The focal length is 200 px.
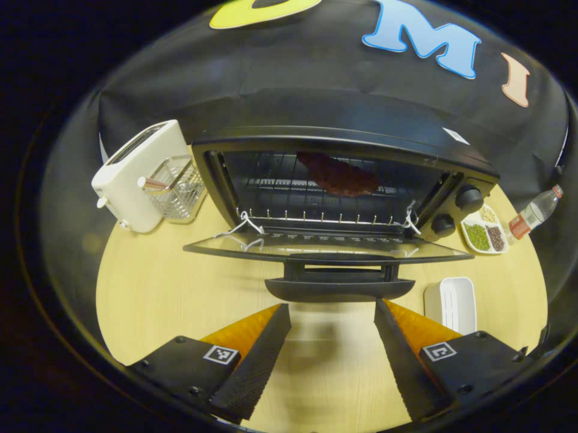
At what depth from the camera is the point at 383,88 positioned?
1.086 feet

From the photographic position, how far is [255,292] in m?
0.234

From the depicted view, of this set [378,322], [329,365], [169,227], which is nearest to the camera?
[378,322]

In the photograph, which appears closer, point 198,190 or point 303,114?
point 303,114

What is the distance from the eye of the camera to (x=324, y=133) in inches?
5.64

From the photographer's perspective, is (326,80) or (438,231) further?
(326,80)

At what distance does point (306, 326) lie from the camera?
200mm

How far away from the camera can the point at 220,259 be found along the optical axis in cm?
27.0

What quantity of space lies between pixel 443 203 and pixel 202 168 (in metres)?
0.267

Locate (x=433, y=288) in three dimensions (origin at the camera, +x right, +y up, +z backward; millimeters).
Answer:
(184, -111, -182)

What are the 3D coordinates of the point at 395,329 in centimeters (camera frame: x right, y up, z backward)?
(5.9, -7.7, -8.1)

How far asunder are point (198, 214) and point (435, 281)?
419 millimetres

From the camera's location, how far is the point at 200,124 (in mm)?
477

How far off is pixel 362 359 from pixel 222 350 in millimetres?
196

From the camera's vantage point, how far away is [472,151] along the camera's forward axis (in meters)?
0.133

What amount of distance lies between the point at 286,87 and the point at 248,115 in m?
0.303

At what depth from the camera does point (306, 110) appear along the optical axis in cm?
18.7

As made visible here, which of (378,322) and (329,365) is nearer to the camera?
(378,322)

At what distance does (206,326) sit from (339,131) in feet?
0.985

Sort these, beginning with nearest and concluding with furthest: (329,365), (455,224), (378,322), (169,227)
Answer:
1. (378,322)
2. (329,365)
3. (455,224)
4. (169,227)

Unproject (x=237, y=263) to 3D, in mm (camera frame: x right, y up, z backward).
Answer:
(-76, -75, -263)

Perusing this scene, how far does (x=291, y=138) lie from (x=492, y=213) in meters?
0.484

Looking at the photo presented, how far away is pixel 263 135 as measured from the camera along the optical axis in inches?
5.75
